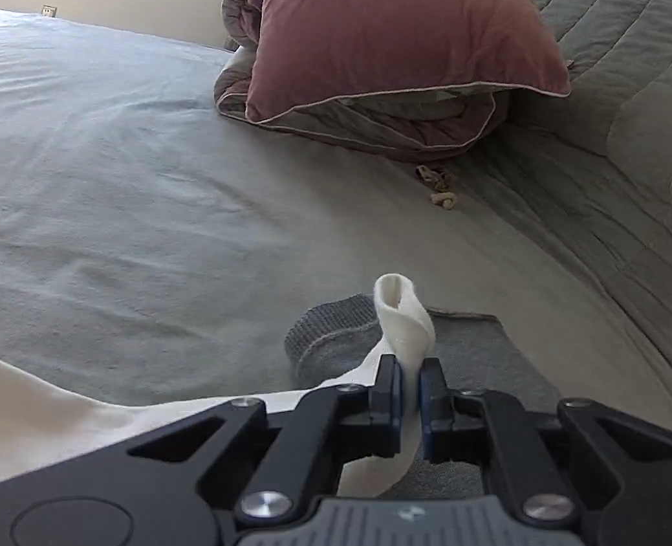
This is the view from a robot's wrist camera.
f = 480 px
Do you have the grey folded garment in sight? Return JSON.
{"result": true}
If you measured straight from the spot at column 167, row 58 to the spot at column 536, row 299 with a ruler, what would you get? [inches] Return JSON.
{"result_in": 36.0}
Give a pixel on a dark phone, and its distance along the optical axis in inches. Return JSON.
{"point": null, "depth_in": null}
